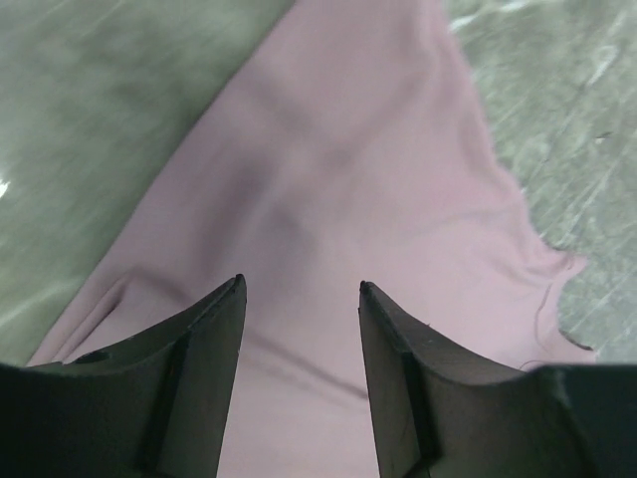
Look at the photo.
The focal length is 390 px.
**Compare the depth of the spot at pixel (128, 192) and the spot at pixel (438, 117). Which is farther? Use a full sentence.**
Of the spot at pixel (128, 192) and the spot at pixel (438, 117), the one sitting further away is the spot at pixel (438, 117).

**What depth would a depth sensor at the camera report for the spot at pixel (95, 357)? Use a full sentence.**
The distance between the camera and the spot at pixel (95, 357) comes out to 2.9 inches.

**What distance is the spot at pixel (484, 282) from the camera at? Use a full sentence.**
The spot at pixel (484, 282) appears at a camera distance of 12.4 inches.

**In three-dimensional space, how far apart are the spot at pixel (95, 357) and the spot at pixel (128, 192)? Use a full sentence.**
The spot at pixel (95, 357) and the spot at pixel (128, 192) are 3.9 inches apart.

**How far from the spot at pixel (544, 233) is the spot at pixel (562, 208)? Use a full sentence.**
A string stretched from the spot at pixel (562, 208) to the spot at pixel (544, 233) would measure 1.0 inches.

